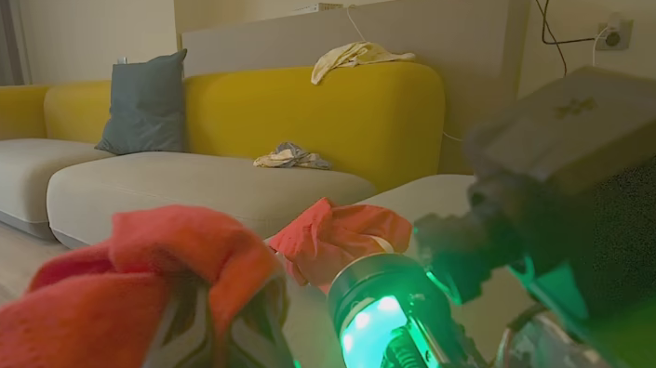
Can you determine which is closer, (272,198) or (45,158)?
(272,198)

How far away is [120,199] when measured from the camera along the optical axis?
4.222 feet

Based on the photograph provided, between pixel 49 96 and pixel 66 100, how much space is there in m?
0.244

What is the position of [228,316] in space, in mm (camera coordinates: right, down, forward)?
(-19, 26, 86)

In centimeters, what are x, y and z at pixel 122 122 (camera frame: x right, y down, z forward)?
(-88.9, -27.6, 188.4)

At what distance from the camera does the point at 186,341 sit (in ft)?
0.254

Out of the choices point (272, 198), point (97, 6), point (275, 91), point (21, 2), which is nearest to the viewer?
point (272, 198)

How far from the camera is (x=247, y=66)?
204.0 cm

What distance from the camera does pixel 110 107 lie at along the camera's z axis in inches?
77.65

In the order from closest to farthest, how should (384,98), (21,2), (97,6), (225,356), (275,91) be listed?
(225,356) < (384,98) < (275,91) < (97,6) < (21,2)

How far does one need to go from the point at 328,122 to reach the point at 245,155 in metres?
0.367

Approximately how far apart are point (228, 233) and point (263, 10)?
7.928ft

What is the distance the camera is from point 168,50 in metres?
2.340

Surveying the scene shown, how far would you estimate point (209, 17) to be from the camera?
8.020 ft

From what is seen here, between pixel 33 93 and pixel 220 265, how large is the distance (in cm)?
301.0

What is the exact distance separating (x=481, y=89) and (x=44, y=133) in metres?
2.398

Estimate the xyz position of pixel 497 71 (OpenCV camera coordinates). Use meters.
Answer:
(0.504, -0.343, 1.557)

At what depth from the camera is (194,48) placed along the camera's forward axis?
2.197 metres

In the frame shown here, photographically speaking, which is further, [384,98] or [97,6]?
[97,6]

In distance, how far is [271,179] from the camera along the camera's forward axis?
1.261m

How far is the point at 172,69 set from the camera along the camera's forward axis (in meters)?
1.850

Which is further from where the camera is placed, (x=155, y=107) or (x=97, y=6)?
(x=97, y=6)

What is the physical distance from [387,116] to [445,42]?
1.212 feet
